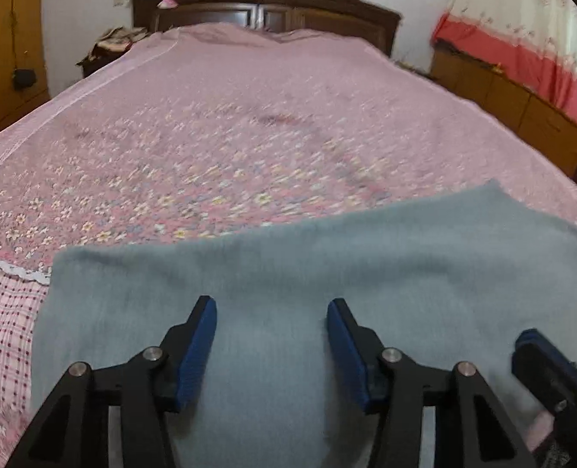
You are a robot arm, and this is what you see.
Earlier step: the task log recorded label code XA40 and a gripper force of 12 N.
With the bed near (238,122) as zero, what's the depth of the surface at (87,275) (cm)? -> -15.8 cm
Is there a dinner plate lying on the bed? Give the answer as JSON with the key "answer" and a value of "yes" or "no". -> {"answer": "no"}
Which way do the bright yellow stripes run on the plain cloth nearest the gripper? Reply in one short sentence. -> That cloth has no yellow stripes; it is a plain greyish green.
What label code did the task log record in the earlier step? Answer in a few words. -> Label code XA40
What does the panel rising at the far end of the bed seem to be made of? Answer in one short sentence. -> It seems to be made of brown wood.
